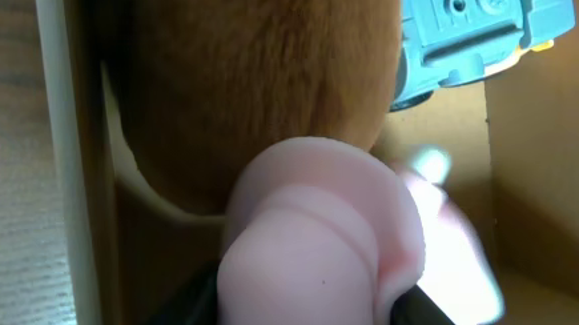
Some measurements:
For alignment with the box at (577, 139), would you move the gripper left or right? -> right
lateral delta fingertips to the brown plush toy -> left by 0.2 inches
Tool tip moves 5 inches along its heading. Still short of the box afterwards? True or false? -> false
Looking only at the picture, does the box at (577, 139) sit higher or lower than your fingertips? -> higher
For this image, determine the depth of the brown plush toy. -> approx. 3.7 inches
